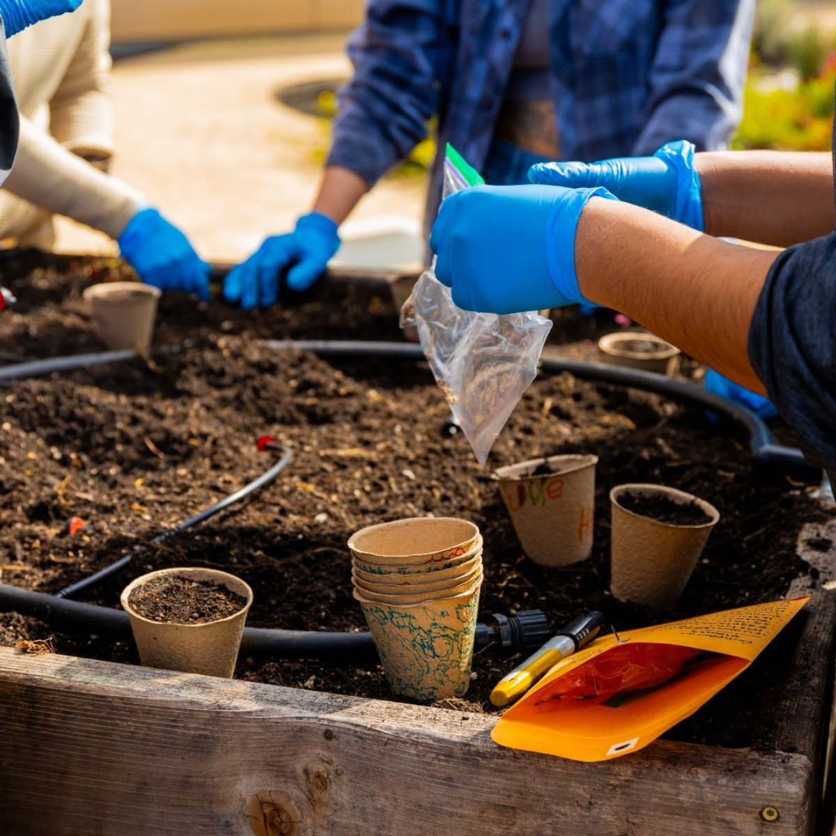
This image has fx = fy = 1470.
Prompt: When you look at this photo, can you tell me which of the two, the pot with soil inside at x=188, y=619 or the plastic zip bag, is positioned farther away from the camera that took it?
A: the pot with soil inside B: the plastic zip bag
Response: B

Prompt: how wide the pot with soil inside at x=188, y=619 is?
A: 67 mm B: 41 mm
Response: A

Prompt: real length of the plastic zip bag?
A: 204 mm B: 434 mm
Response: A

